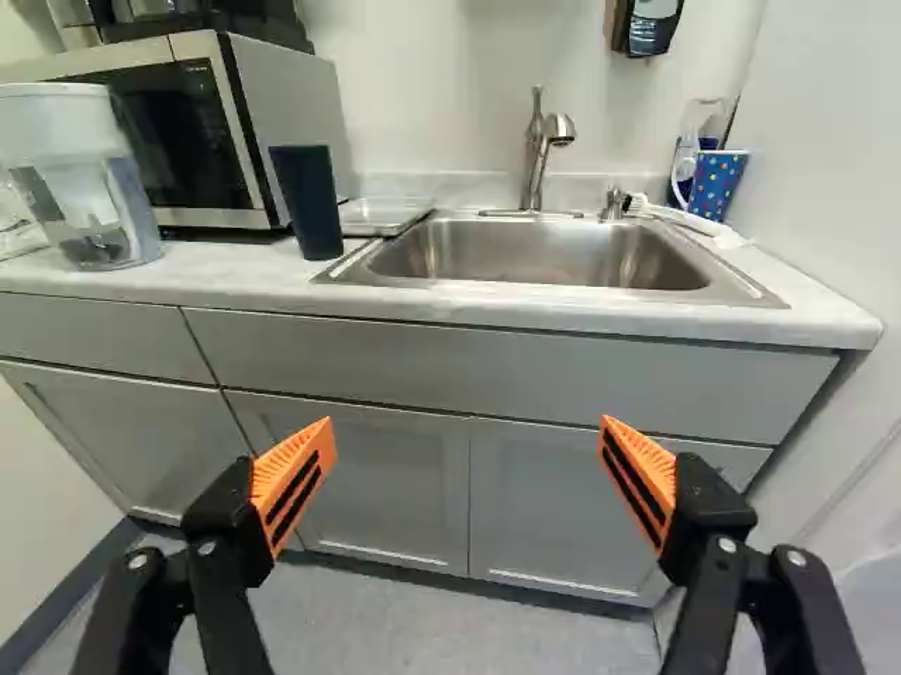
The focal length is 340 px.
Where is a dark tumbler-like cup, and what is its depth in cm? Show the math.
Pixel: (304, 175)
Edge pixels: (287, 205), (335, 197)
Size in the image = sqrt((335 - 287)^2 + (205 - 197)^2) = 49 px
True size ≈ 7.5 cm
Distance = focal length * true size / size in the image = 340 * 7.5 / 49 = 52.0 cm
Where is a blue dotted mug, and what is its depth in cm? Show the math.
Pixel: (721, 168)
Edge pixels: (696, 174), (736, 187)
Size in the image = sqrt((736 - 696)^2 + (187 - 174)^2) = 42 px
True size ≈ 8.4 cm
Distance = focal length * true size / size in the image = 340 * 8.4 / 42 = 68.0 cm
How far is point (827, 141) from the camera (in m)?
0.479
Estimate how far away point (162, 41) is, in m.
0.485
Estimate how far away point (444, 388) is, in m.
0.533
